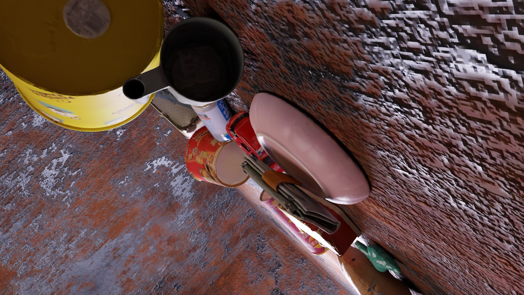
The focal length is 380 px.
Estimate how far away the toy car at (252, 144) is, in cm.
58.8
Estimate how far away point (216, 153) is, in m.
0.78
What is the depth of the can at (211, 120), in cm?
67.1
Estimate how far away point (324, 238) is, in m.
0.69
